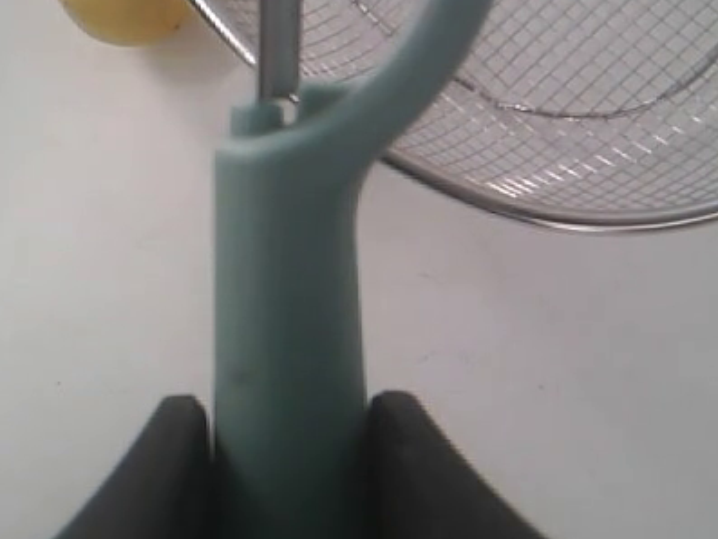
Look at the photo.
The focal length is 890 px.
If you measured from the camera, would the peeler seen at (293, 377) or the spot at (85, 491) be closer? peeler seen at (293, 377)
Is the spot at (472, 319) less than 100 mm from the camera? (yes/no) no
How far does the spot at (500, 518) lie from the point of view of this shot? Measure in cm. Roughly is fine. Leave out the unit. 9
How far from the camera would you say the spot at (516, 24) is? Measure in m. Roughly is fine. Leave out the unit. 0.33
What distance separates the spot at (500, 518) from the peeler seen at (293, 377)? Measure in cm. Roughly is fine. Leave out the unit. 3
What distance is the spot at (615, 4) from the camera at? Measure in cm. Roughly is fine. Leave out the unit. 32
